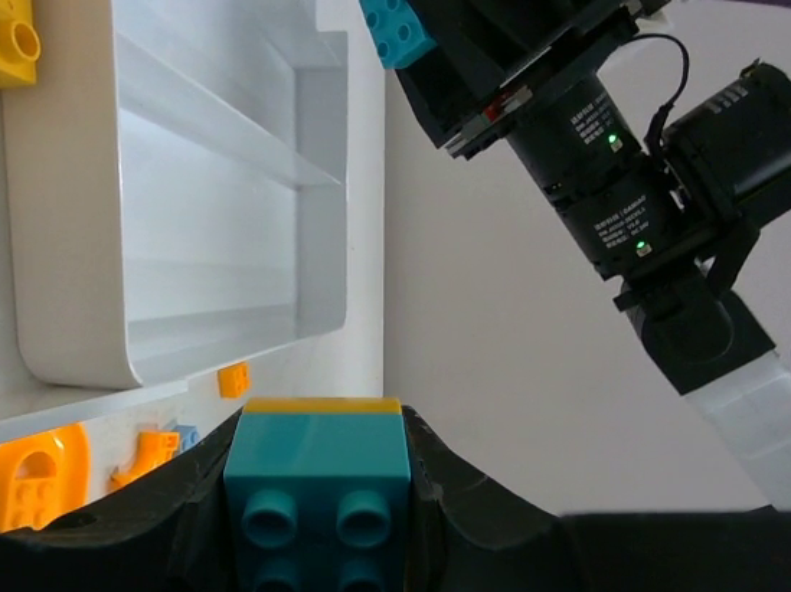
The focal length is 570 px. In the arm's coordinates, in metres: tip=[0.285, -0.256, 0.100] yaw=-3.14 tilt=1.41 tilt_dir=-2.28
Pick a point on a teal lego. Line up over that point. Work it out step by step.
Teal lego: pixel (402, 39)
Where the gripper would land: (148, 408)
Offset right in the picture ≈ 0.150 m
Offset up in the picture ≈ 0.172 m
Picture right, in the arm's axes = (cos(yaw), sin(yaw)) = (cos(-3.14), sin(-3.14)) = (-1.000, -0.002)
Picture up, in the arm's axes = (-sin(yaw), cos(yaw)) = (0.002, -1.000)
Move = offset right · picture right + offset up · picture up = 0.150 · (-1.000, -0.002) + 0.172 · (0.002, -1.000) = (-0.150, -0.172) m
Target = tip + move = (0.285, -0.256) + (-0.150, -0.172) = (0.135, -0.428) m
Length of the move = √((-0.150)² + (-0.172)²) = 0.228 m
Lined up before the move (within 0.02 m)? 0.228 ≥ 0.02, so no
